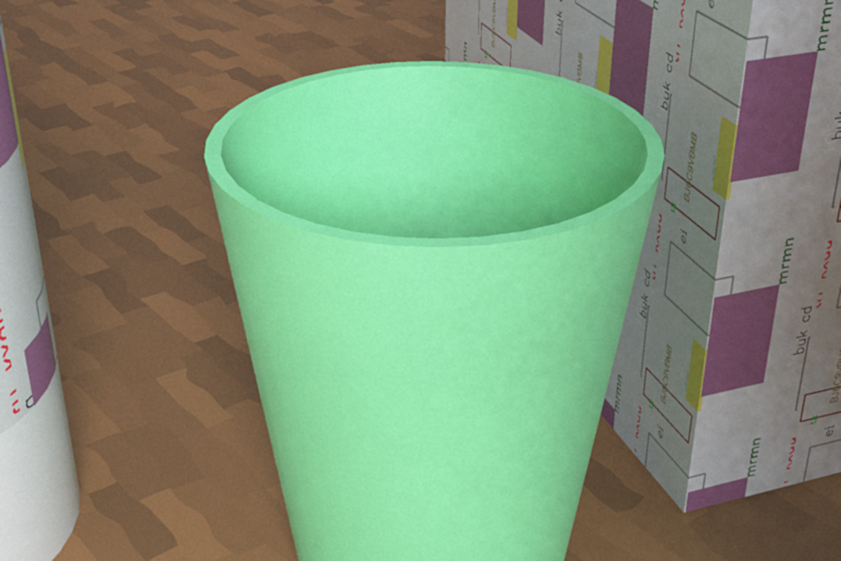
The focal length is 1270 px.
which nearer the spot at (332, 289) vs the spot at (500, 557)	spot at (332, 289)
which nearer the spot at (662, 324) vs the spot at (551, 423)	spot at (551, 423)
which nearer the spot at (356, 10) vs the cup at (433, 336)	cup at (433, 336)
depth of the spot at (803, 222) (cm)	26.8
